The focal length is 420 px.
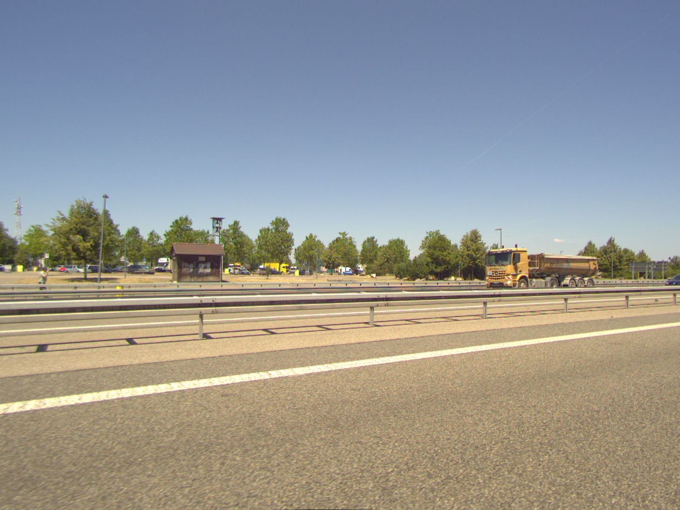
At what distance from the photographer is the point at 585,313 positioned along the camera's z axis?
508 inches

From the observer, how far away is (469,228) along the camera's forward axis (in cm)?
6483

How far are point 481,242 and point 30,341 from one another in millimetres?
63559

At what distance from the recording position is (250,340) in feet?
25.0

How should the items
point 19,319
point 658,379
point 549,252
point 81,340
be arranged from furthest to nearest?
1. point 549,252
2. point 81,340
3. point 19,319
4. point 658,379

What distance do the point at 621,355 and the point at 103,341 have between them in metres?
8.88

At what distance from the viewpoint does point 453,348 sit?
7253 millimetres

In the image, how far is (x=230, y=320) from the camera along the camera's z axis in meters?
10.6

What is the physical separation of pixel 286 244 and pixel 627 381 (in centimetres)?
6992

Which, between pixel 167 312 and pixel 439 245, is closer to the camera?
pixel 167 312

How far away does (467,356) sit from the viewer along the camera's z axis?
22.2ft

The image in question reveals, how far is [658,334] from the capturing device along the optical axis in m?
9.24

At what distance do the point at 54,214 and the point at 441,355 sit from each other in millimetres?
41978

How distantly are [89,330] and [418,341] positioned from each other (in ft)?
22.1

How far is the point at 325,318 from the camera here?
11.1 meters

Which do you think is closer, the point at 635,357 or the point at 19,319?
the point at 19,319

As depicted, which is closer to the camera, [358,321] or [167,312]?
[167,312]

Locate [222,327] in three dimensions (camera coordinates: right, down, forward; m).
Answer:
(-2.57, 1.53, 9.06)

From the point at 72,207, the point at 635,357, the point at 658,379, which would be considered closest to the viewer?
the point at 658,379

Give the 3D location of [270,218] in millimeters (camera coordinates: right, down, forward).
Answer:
(-12222, -6220, 73461)

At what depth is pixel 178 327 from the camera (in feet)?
30.4

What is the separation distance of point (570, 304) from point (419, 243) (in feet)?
182

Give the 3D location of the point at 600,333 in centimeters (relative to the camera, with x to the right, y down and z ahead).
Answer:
(580, 168, 945)
